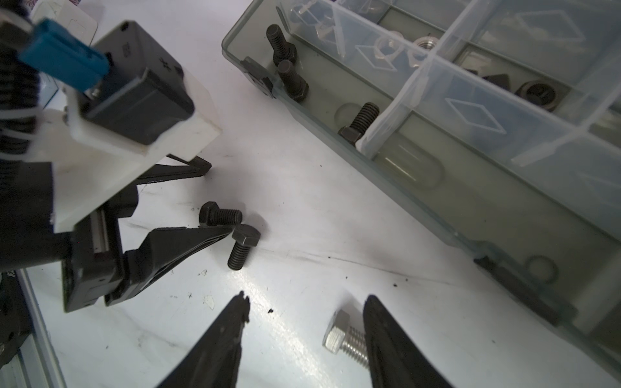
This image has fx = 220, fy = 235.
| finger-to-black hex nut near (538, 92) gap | 7.5 inches |
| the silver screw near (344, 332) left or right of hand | right |
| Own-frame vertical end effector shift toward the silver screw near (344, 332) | down |
